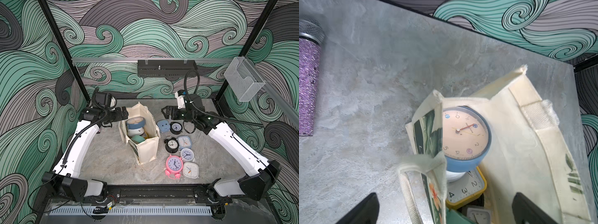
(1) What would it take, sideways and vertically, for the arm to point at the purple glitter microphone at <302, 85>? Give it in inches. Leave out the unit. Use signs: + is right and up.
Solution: [-11.3, 0.6]
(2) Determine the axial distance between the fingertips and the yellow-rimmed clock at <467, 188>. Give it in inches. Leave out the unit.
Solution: 5.3
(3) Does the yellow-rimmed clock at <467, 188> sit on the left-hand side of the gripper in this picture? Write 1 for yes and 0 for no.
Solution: 0
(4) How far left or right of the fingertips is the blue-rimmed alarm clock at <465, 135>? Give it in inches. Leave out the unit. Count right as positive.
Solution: 1.4
